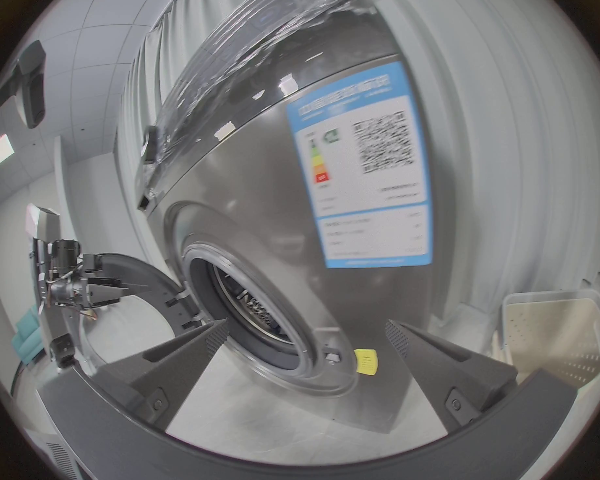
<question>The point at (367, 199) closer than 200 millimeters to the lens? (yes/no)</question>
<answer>Yes</answer>
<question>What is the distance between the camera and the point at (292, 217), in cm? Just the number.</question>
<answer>12</answer>
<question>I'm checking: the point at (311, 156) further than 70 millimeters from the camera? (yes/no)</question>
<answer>Yes</answer>
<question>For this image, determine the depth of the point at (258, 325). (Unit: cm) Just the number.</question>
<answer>44</answer>
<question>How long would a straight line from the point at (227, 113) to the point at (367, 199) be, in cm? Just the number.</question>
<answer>12</answer>
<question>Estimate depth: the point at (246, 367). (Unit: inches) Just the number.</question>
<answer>19</answer>
